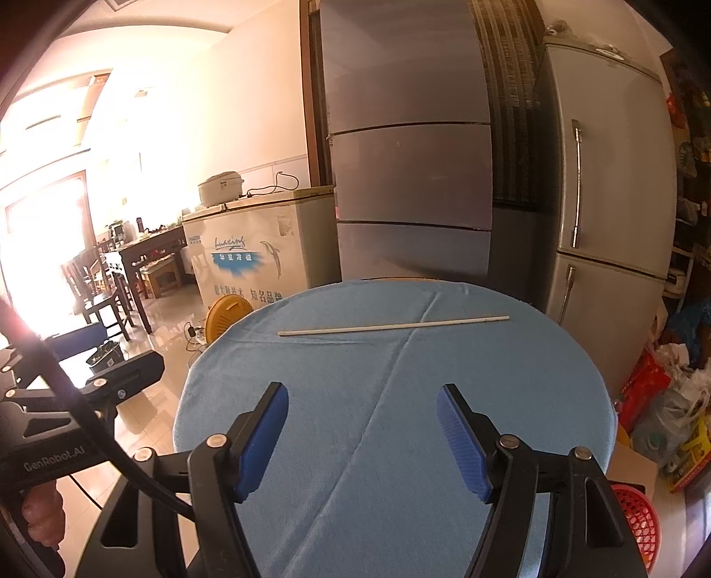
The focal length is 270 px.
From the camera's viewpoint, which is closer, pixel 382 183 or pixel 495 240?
pixel 382 183

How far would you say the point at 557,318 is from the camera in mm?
753

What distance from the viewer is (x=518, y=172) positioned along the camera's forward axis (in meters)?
1.123

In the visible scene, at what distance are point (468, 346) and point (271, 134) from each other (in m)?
1.904

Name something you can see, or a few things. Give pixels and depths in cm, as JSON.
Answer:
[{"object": "stick", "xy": [393, 326], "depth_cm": 60.3}]

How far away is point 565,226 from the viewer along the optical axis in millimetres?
632

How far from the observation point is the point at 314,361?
0.515 m

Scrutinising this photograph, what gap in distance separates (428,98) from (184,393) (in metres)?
0.983

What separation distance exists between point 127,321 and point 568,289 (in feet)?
11.227

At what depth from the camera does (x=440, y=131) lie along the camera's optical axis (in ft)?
2.166

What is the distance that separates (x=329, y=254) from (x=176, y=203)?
2.261m

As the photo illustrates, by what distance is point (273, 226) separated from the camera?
1.185m

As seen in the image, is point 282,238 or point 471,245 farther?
point 282,238

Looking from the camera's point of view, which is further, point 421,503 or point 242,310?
point 242,310

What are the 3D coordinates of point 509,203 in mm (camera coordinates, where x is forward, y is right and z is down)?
(1215, 787, -569)

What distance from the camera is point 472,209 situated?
73.7 cm

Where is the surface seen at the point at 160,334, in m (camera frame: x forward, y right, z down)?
(1.883, -1.706, 0.198)

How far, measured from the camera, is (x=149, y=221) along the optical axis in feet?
8.569
